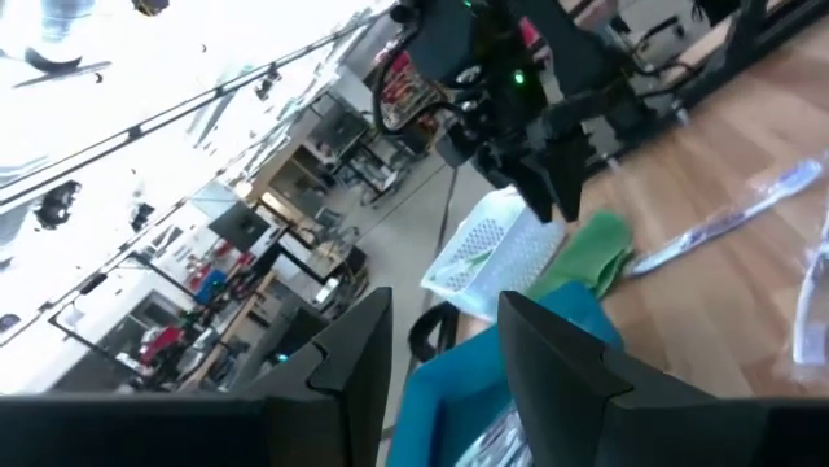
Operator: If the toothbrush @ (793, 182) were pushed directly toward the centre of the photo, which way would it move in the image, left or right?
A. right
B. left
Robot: B
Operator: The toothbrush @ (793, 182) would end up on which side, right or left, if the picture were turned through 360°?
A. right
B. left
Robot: A
